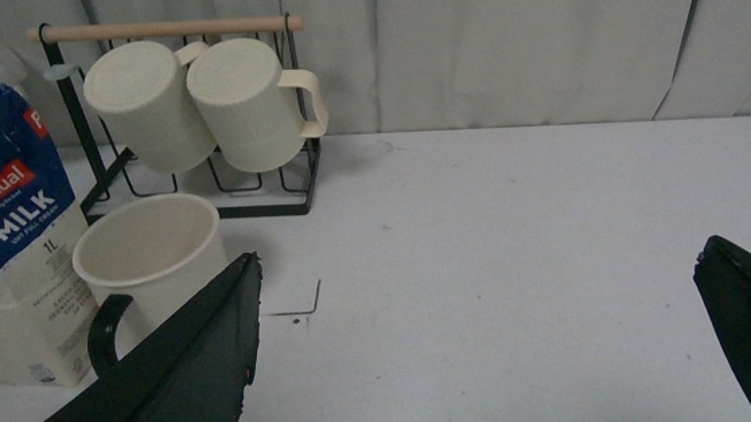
### Advance the TCP 200 mm along its approach direction: would it remain short of the cup at x=238, y=82? Reply YES or NO.
YES

### Is the gripper currently to the right of the cup at x=238, y=82, so that it must move left? Reply YES or NO.
YES

